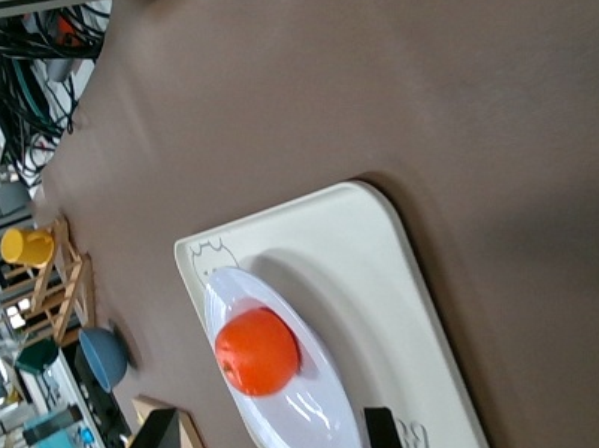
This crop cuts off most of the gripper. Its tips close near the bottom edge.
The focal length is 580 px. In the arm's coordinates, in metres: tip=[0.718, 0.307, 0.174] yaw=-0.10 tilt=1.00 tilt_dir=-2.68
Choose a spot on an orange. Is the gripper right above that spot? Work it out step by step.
Orange: at (257, 351)
Spot straight below the gripper: (594, 222)
Error right in the image ≈ -0.207 m
Error up in the image ≈ -0.213 m
Image right, in the arm's axes = (cos(yaw), sin(yaw)) = (cos(-0.10), sin(-0.10)) = (0.995, -0.100)
Image up, in the arm's axes = (-sin(yaw), cos(yaw)) = (0.100, 0.995)
Move = error right * image right + error up * image up = -0.207 * (0.995, -0.100) + (-0.213) * (0.100, 0.995) = (-0.227, -0.191) m
Goal = tip + move = (0.718, 0.307) + (-0.227, -0.191) = (0.491, 0.116) m
Length of the move = sqrt((-0.227)^2 + (-0.191)^2) = 0.297 m
Lined up (within 0.02 m)? 0.297 >= 0.02, so no
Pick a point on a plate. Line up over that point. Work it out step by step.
Plate: at (312, 436)
Spot straight below the gripper: (594, 222)
Error right in the image ≈ -0.187 m
Error up in the image ≈ -0.338 m
Image right, in the arm's axes = (cos(yaw), sin(yaw)) = (cos(-0.10), sin(-0.10)) = (0.995, -0.100)
Image up, in the arm's axes = (-sin(yaw), cos(yaw)) = (0.100, 0.995)
Move = error right * image right + error up * image up = -0.187 * (0.995, -0.100) + (-0.338) * (0.100, 0.995) = (-0.220, -0.318) m
Goal = tip + move = (0.718, 0.307) + (-0.220, -0.318) = (0.498, -0.011) m
Length of the move = sqrt((-0.220)^2 + (-0.318)^2) = 0.387 m
Lined up before moving (within 0.02 m)? 0.387 >= 0.02, so no
